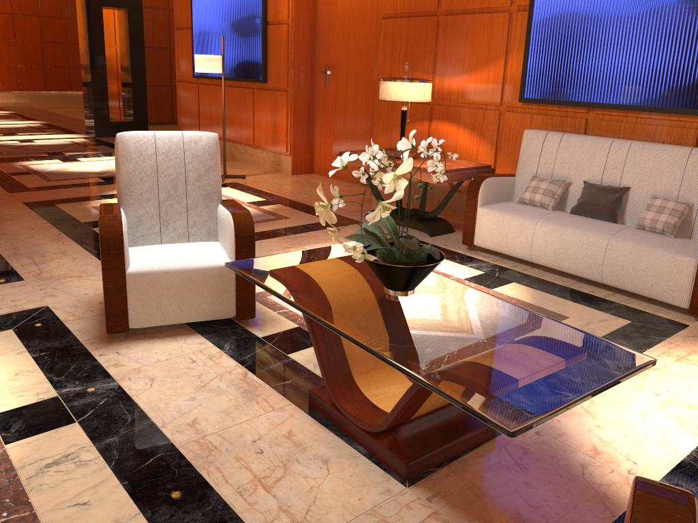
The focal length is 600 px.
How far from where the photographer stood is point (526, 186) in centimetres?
471

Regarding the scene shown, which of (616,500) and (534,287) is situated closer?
(616,500)

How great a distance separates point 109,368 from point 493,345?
68.1 inches

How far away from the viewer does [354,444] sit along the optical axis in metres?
2.22

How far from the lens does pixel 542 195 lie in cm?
442

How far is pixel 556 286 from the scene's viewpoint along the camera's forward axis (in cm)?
400

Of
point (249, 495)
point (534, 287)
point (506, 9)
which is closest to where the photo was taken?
point (249, 495)

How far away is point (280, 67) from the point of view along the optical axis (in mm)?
7542

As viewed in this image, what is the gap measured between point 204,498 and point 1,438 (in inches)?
33.3

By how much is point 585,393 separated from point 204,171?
2.35 meters

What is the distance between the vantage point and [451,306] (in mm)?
2246

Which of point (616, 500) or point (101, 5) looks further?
point (101, 5)

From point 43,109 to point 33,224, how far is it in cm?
1288

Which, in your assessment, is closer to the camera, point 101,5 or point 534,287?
point 534,287

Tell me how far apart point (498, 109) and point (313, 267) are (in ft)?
10.5

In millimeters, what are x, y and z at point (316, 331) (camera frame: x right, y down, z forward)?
(-128, 372, 2392)

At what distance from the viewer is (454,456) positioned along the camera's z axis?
2.17 metres

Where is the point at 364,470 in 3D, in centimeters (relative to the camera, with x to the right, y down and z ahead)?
(5, 80, 207)

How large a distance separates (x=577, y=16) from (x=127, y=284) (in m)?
3.69

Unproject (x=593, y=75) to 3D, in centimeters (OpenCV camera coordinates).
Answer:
(180, -119, 445)

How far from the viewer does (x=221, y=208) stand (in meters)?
3.33

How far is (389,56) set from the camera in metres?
6.08

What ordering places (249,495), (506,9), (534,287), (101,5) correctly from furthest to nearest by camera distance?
(101,5) → (506,9) → (534,287) → (249,495)
